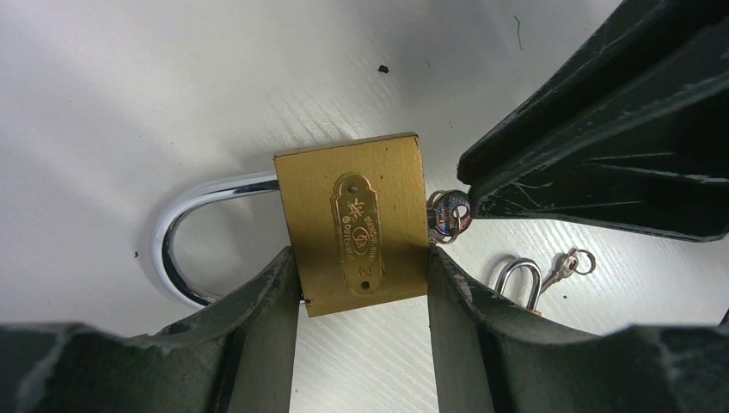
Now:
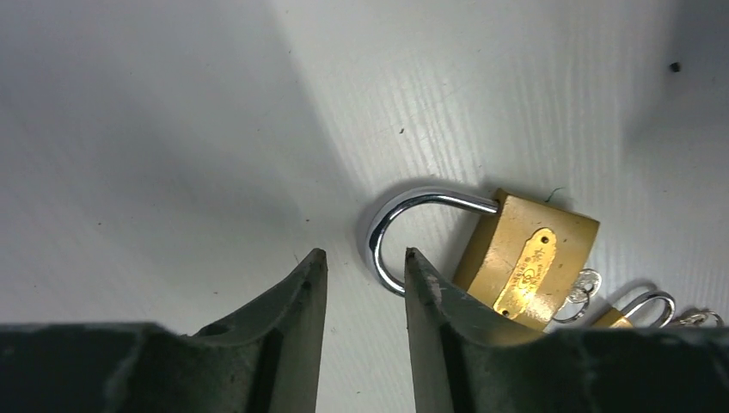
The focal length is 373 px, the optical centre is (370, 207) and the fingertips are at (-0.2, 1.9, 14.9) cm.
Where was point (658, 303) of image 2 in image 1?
[525, 270]
